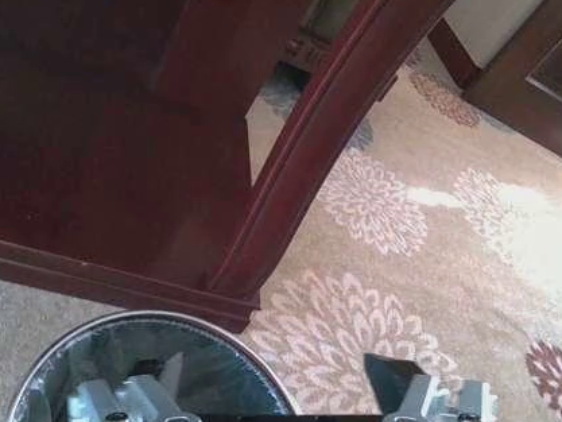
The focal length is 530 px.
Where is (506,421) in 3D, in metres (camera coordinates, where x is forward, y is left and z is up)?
(0.920, -0.394, -0.369)

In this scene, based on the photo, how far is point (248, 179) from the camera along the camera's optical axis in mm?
894

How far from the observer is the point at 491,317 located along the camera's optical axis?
3.682 feet

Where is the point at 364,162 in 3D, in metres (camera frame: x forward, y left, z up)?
(1.298, -0.200, 0.116)

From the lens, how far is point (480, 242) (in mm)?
1332

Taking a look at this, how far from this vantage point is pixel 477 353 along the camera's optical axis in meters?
1.01

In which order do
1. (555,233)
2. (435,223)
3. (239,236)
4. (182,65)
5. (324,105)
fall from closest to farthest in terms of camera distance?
1. (324,105)
2. (239,236)
3. (182,65)
4. (435,223)
5. (555,233)

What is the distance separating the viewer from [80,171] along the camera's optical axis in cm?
71.4

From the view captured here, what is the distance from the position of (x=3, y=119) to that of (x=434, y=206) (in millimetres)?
989

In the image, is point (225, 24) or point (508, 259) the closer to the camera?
point (225, 24)

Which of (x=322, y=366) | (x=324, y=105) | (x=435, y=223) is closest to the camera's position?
(x=324, y=105)

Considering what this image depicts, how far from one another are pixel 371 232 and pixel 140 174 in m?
0.53

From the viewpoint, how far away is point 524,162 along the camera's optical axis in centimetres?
187.7

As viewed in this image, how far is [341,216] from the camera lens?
1092mm

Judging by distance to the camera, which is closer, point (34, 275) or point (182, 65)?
point (34, 275)

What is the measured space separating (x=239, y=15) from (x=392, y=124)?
2.555 feet

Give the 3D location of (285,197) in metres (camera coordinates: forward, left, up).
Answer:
(0.632, -0.004, 0.016)

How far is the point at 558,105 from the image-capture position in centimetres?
201.0

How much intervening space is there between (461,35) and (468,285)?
4.460 ft

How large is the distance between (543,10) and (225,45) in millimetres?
1386

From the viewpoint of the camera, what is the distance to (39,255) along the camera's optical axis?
0.61 metres

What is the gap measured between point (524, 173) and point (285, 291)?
1277 mm

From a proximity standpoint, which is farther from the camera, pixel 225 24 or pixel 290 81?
pixel 290 81
